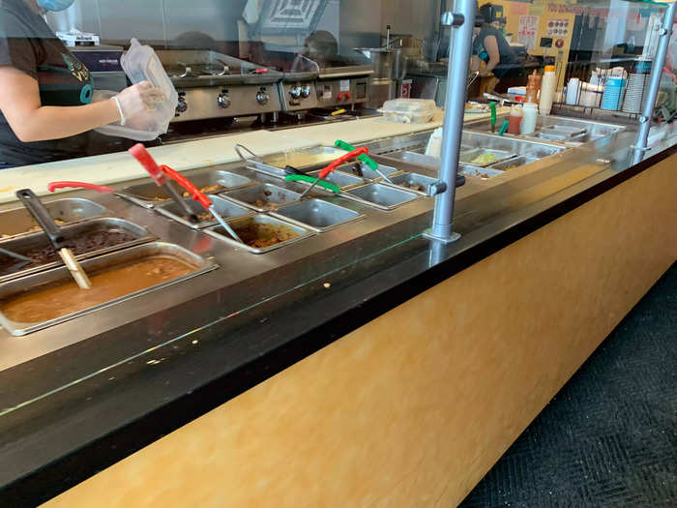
Query: What is the true length of the plastic takeout container at column 159, row 78, not its size in pixels in metres? Return JSON.
Result: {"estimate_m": 0.24}
Query: Hey, which is nearer the camera, the plastic takeout container at column 159, row 78 or the red-handled tong at column 198, row 197? Return JSON.
Result: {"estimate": "red-handled tong"}
Query: Could you tell me the width of the plastic takeout container at column 159, row 78 in metres? Return JSON.
Result: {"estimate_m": 0.17}
Query: Give me the longest visible dimension of the food pan at column 197, row 180. (in metres) Return JSON.
Result: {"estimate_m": 0.29}
Query: What's the z-distance of the green-handled tong at column 362, row 158 from the camera in metres? Return JSON.
Result: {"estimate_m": 1.74}
